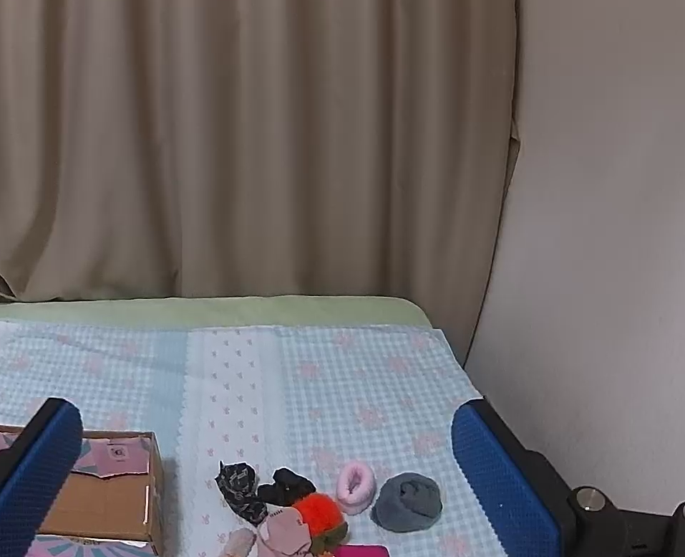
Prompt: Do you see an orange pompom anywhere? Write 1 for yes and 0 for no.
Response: 1

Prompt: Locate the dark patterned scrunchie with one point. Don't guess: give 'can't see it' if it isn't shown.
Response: (239,487)

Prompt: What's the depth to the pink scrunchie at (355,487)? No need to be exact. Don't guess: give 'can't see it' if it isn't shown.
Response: 54 cm.

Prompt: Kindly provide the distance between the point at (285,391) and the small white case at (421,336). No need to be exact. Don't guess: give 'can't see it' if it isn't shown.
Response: can't see it

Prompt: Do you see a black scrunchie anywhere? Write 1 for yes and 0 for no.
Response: 1

